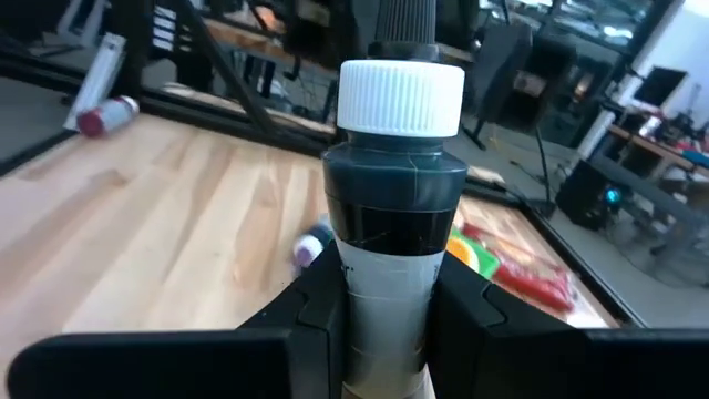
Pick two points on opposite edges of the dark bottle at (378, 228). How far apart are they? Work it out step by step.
Physical size ≈ 2.6 cm
Edge pixels: (334, 228), (449, 228)
Apparent size = 449 - 334 = 115 px
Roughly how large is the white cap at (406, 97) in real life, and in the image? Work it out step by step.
Physical size ≈ 2.7 cm
Edge pixels: (339, 94), (461, 101)
Apparent size = √((461 - 339)² + (101 - 94)²) = 122 px
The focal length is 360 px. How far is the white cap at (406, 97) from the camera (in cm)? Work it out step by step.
Distance = focal length × physical size / apparent size = 360 × 2.7 / 122 = 8.0 cm
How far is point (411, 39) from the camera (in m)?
0.078
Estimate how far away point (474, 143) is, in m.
4.116
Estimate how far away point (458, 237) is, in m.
0.404
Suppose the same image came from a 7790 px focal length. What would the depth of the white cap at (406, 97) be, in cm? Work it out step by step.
Distance = focal length × physical size / apparent size = 7790 × 2.7 / 122 = 172.4 cm
